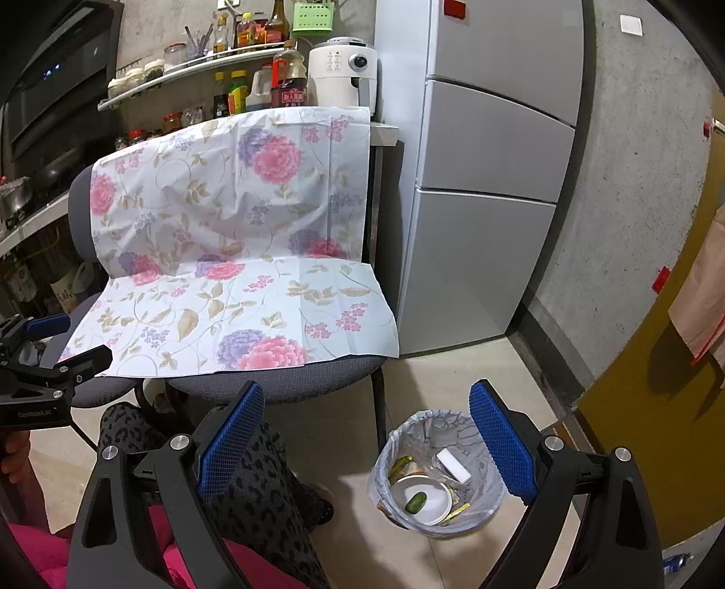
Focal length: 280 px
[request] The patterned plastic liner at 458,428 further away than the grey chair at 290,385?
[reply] yep
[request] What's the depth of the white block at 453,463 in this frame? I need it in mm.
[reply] 553
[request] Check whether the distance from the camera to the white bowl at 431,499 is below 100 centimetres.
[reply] yep
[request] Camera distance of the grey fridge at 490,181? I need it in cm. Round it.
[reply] 61
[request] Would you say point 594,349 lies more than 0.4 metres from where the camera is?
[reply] yep
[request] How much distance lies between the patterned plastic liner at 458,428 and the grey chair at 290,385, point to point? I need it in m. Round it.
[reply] 0.40
